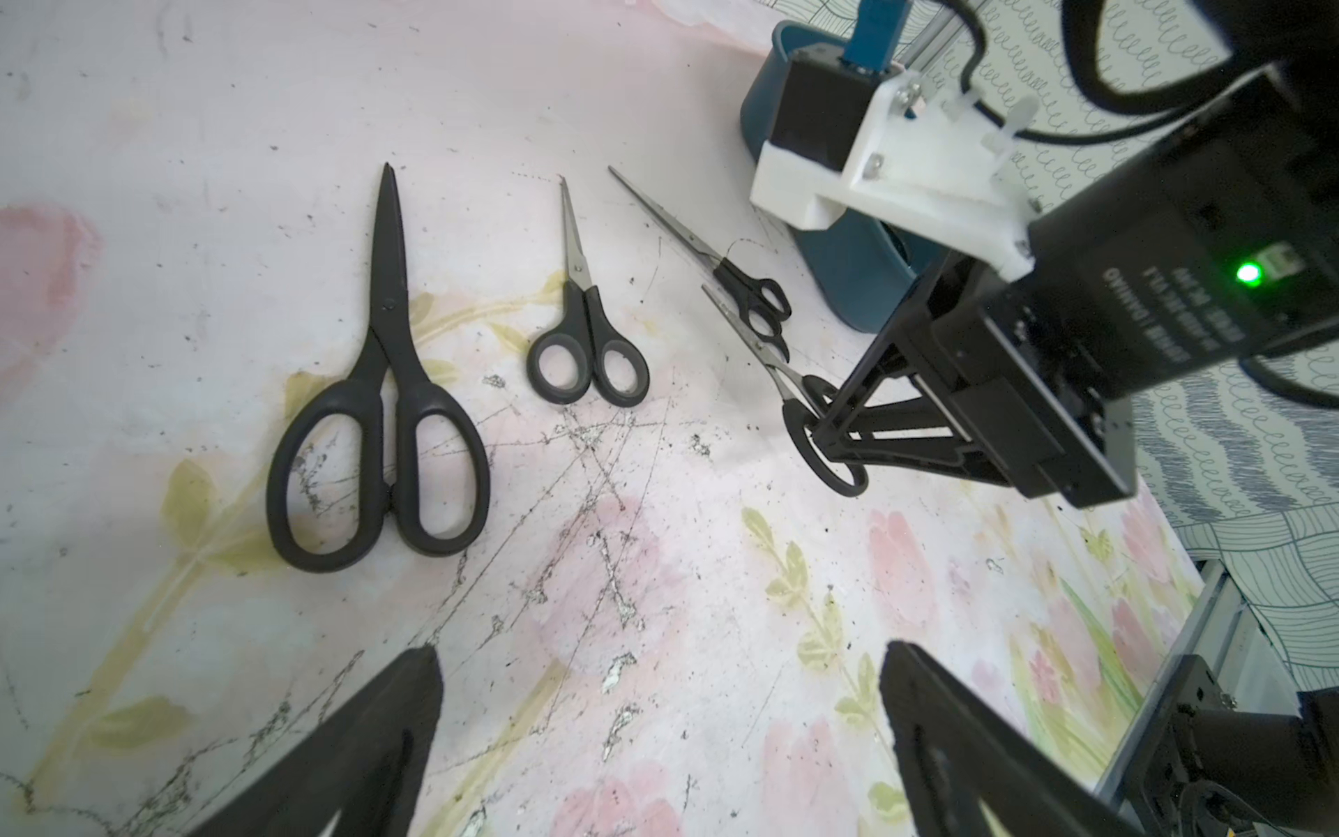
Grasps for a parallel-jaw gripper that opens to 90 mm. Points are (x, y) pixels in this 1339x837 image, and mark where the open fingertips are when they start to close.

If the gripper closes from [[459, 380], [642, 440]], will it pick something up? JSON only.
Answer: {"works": false, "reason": "slips"}

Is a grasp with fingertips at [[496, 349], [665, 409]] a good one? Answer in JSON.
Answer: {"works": true}

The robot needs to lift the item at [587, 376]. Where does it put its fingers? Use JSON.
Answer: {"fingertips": [[501, 333], [666, 398]]}

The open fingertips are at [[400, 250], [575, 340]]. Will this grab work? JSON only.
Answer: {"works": false, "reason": "finger_hits_object"}

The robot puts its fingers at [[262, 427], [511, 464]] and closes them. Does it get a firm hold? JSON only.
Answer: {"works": true}

